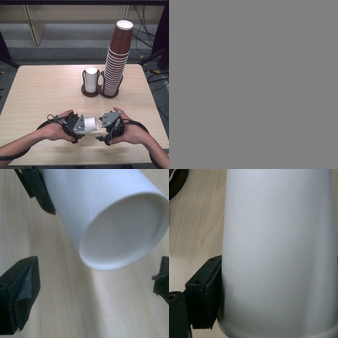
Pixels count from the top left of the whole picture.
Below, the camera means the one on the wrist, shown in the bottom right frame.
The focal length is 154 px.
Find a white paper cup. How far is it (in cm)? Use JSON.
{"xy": [279, 246], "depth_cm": 5.9}
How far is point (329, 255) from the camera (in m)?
0.064
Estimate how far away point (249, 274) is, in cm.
6.1
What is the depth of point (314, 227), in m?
0.061
